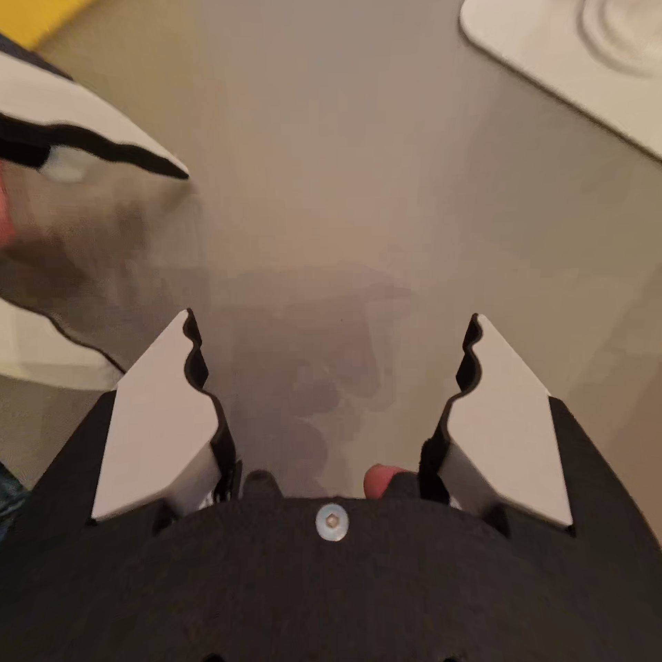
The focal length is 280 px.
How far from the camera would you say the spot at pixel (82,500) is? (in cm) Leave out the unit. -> 5.6
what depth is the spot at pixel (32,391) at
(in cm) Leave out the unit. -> 15.7
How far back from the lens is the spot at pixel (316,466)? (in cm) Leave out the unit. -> 15.6
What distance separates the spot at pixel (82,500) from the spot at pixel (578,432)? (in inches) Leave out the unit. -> 4.5
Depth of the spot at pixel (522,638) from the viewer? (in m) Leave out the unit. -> 0.038
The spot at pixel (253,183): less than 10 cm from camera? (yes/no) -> no
